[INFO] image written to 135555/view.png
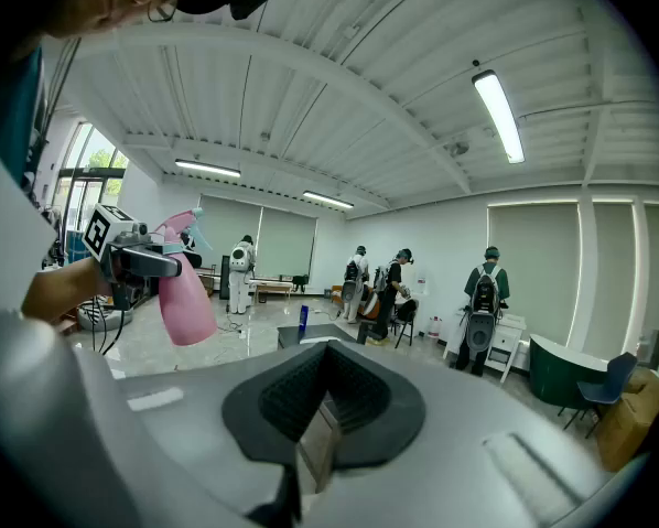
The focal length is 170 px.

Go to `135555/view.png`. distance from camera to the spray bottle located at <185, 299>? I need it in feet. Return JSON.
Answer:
{"estimate_ft": 0.6}
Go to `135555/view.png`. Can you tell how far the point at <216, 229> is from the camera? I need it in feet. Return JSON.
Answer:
{"estimate_ft": 13.2}
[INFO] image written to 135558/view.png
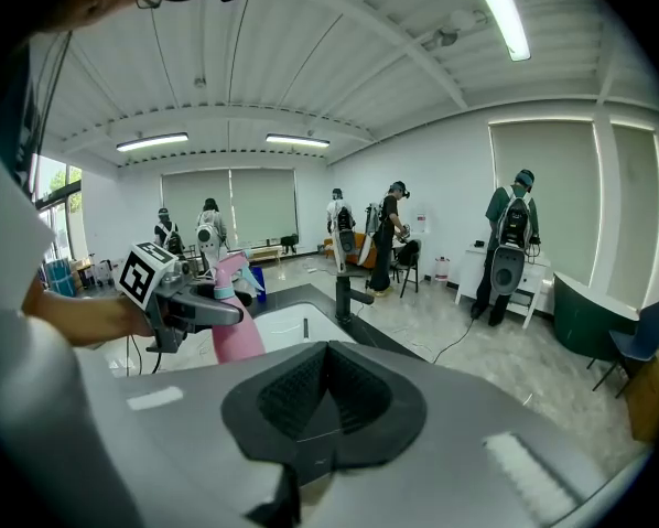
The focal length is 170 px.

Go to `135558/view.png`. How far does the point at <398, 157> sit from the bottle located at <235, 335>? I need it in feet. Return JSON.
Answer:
{"estimate_ft": 12.4}
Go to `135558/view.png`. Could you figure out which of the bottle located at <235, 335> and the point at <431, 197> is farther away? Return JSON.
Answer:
{"estimate": "point at <431, 197>"}
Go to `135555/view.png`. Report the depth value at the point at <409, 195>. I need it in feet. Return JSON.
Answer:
{"estimate_ft": 11.5}
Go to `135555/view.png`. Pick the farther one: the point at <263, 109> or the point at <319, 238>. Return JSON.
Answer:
{"estimate": "point at <319, 238>"}
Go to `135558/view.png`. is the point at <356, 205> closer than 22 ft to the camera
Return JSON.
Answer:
{"estimate": true}
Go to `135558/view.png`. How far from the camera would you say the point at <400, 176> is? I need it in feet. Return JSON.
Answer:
{"estimate_ft": 9.6}
